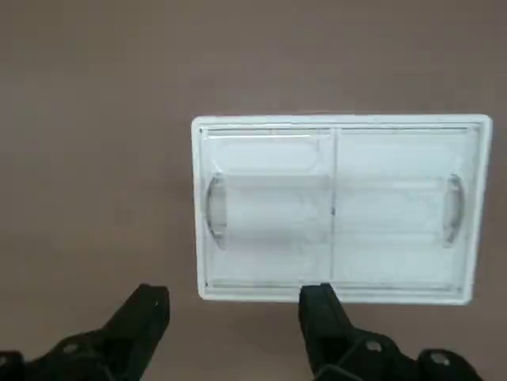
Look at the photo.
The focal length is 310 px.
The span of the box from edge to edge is 28 centimetres.
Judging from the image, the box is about 42 centimetres long.
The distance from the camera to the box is 46 centimetres.
